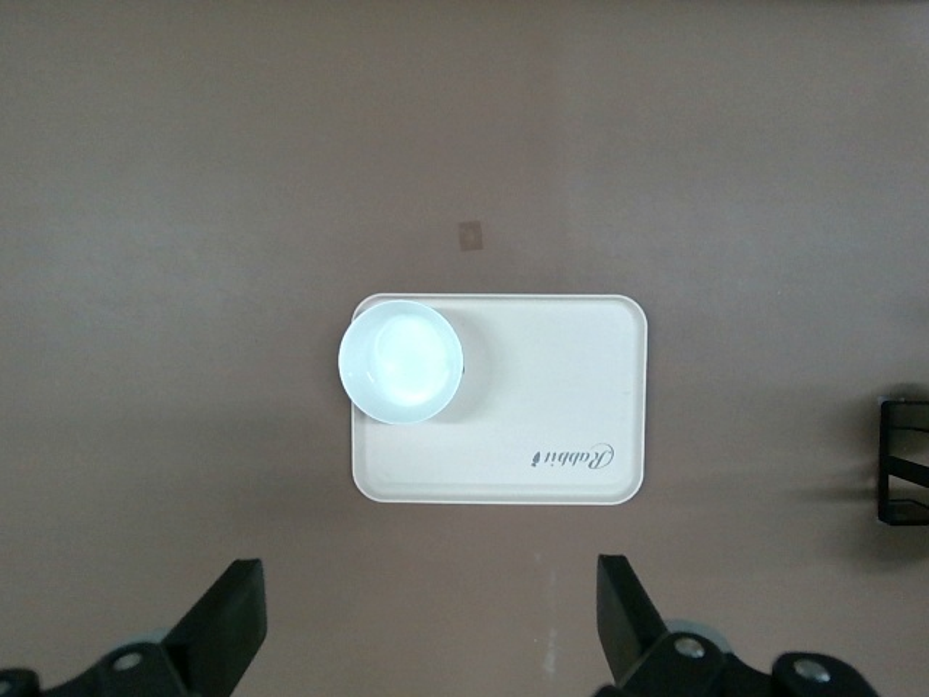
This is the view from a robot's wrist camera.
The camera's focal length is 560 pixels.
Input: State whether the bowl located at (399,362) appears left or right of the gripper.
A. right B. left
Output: B
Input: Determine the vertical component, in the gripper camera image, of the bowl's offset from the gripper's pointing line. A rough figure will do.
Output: up: 18 millimeters
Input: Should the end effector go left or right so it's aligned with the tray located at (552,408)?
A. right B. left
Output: A
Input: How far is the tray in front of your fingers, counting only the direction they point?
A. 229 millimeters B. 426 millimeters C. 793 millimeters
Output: B
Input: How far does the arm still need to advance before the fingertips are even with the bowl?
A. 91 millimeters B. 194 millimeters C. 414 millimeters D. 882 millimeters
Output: C
